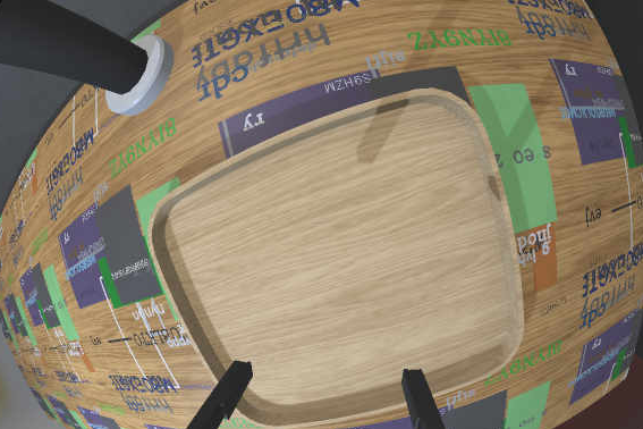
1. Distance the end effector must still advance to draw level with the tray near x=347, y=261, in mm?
~83 millimetres
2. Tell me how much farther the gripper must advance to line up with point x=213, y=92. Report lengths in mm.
~85 millimetres
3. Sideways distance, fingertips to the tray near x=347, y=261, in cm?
Right 1.0 centimetres
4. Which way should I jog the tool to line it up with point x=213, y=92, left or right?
Left
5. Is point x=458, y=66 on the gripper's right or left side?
Right
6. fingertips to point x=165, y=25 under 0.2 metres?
Nope
